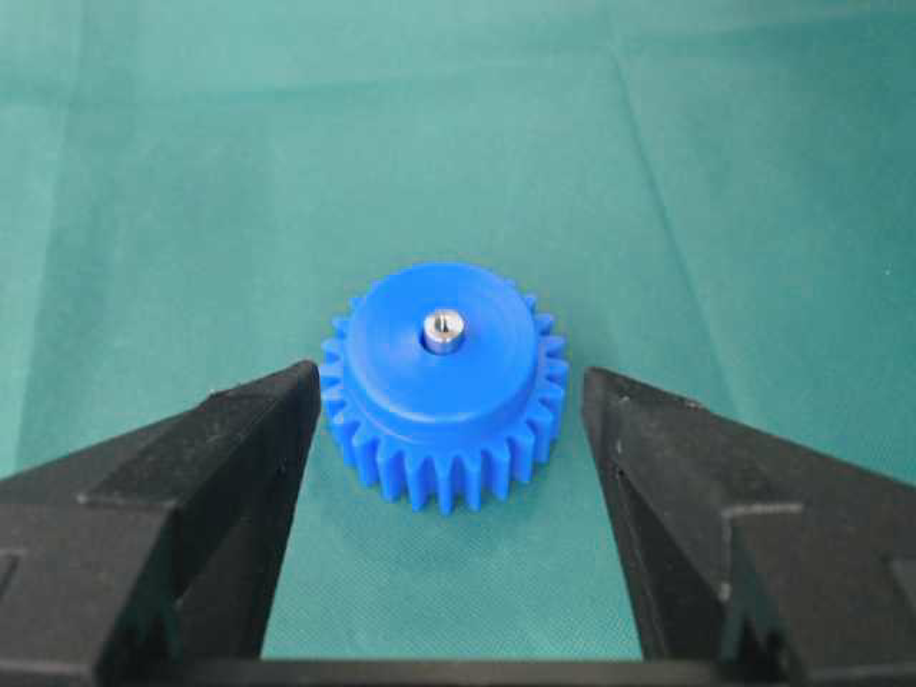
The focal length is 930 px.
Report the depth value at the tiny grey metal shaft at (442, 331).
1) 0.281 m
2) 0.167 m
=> 1)
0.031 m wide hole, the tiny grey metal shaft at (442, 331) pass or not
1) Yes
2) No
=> 1)
